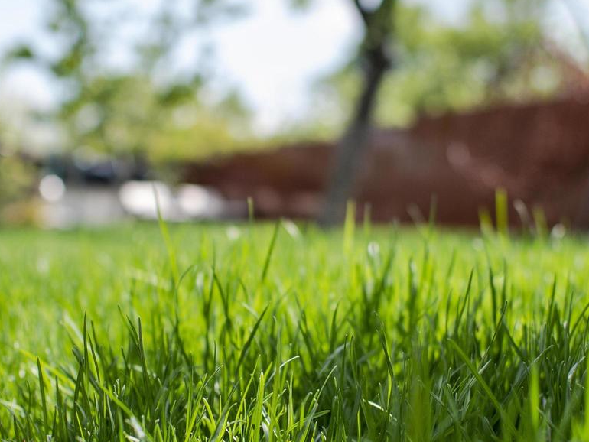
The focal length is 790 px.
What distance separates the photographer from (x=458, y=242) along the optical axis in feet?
15.8

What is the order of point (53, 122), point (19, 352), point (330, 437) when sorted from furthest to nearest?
1. point (53, 122)
2. point (19, 352)
3. point (330, 437)

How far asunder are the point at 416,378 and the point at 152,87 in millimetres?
17369

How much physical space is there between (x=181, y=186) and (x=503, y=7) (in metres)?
20.2

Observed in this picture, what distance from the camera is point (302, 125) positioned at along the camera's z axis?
6041cm

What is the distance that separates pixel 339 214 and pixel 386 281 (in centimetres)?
882

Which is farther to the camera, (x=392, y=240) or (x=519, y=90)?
(x=519, y=90)

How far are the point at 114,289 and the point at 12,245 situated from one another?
3919mm

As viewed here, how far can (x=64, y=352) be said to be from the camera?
198 centimetres

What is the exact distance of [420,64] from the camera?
43.5 meters

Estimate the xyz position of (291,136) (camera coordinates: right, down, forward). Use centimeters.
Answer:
(-16, -528, 4996)

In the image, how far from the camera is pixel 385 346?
1.42 metres

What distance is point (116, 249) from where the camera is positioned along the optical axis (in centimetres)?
520

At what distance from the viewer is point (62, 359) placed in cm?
196

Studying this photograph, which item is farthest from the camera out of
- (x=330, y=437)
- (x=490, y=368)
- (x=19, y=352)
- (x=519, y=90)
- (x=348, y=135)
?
(x=519, y=90)

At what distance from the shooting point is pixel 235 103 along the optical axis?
2600cm

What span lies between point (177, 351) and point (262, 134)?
167ft

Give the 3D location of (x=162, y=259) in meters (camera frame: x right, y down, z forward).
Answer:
(-0.51, 0.15, 3.03)

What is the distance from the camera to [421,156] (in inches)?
622

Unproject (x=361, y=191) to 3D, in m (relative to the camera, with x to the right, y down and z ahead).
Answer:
(1.49, -0.65, 17.58)

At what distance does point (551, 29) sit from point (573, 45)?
1051 centimetres

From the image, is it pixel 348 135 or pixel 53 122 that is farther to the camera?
pixel 53 122

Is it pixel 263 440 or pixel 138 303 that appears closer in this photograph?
pixel 263 440
